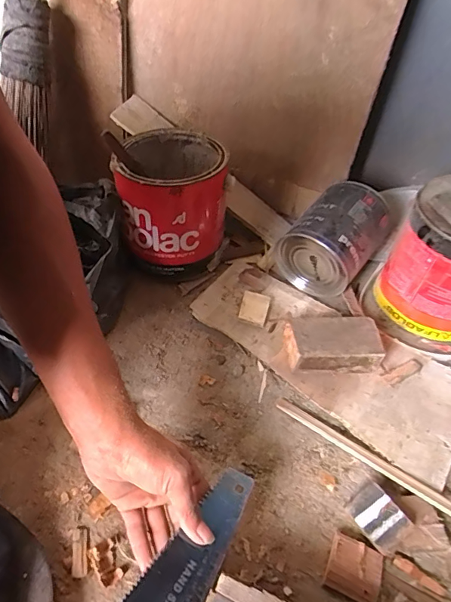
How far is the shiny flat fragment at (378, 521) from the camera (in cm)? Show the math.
Opposite edges: (355, 492), (400, 541)
Physical size: about 6.4 cm
Size in pixels = sqrt((400 - 355)^2 + (541 - 492)^2) = 67 px
Focal length: about 440 px
Depth = focal length * physical size / size in pixels = 440 * 6.4 / 67 = 42.0 cm
